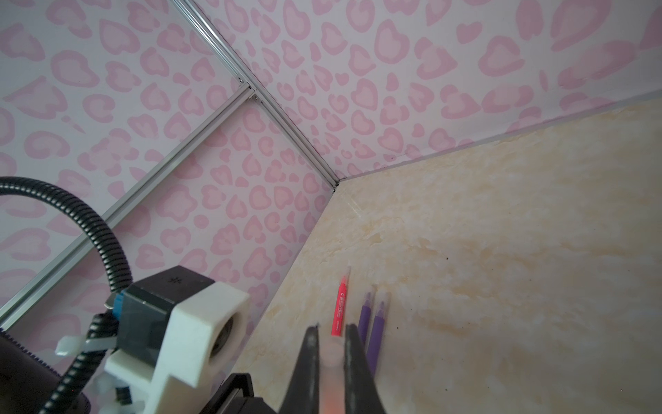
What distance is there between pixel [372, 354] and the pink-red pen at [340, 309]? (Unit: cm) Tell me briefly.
Roughly 10.4 centimeters in a straight line.

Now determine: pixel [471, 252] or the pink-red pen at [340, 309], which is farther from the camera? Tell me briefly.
The more distant is the pink-red pen at [340, 309].

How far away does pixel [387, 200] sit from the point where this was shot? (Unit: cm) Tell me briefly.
Looks like 55.8 centimeters.

